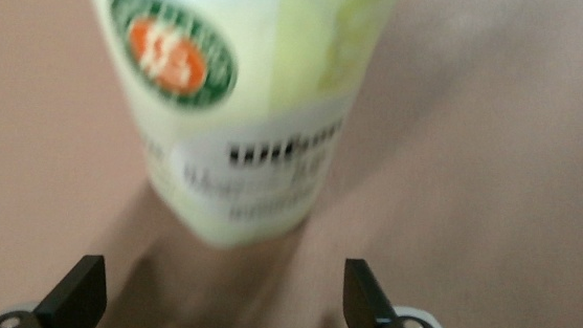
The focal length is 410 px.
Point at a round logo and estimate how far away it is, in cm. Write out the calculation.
Pixel: (179, 57)
Edges: (109, 0), (226, 93)
Size in pixels = sqrt((226 - 109)^2 + (93 - 0)^2) = 149 px
True size ≈ 2.9 cm
Distance from the camera = focal length * true size / size in pixels = 410 * 2.9 / 149 = 8.0 cm
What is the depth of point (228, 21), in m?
0.071
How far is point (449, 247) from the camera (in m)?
0.179
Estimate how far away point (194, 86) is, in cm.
8.5
